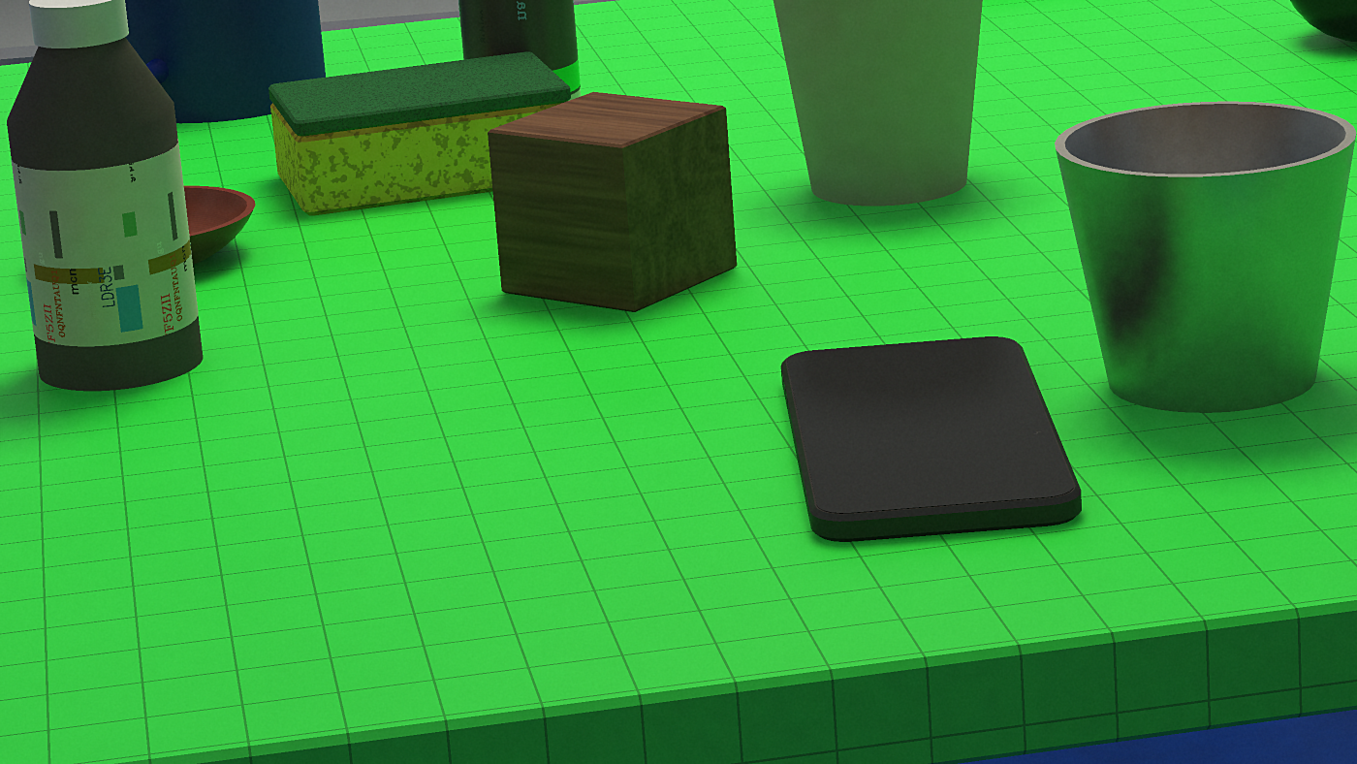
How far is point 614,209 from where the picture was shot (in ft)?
4.084

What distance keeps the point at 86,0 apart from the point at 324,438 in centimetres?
16.5

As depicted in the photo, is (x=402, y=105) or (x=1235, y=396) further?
(x=402, y=105)

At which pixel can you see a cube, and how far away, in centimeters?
[613, 200], 124.4 centimeters

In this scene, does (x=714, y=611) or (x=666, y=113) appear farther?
(x=666, y=113)

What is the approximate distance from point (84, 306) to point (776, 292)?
229 millimetres

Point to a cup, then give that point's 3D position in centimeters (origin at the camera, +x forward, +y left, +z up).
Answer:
[1209,246], at (108.8, -15.2, 3.9)

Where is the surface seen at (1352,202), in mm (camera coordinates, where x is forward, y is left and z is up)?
(1319, -234, 62)

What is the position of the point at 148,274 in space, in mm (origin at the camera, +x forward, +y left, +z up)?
(1206, 168, 34)

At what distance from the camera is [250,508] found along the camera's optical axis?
3.586 feet

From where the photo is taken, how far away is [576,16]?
5.583ft

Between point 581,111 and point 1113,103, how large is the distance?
28.1 centimetres

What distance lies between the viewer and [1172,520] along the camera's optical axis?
40.52 inches

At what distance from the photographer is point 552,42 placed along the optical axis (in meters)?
1.480

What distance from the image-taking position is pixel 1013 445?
3.518ft

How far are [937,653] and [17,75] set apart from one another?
828 millimetres

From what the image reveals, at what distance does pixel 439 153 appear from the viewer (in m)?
1.406

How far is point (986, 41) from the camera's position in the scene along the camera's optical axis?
1.597 metres

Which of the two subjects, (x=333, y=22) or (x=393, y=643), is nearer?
(x=393, y=643)
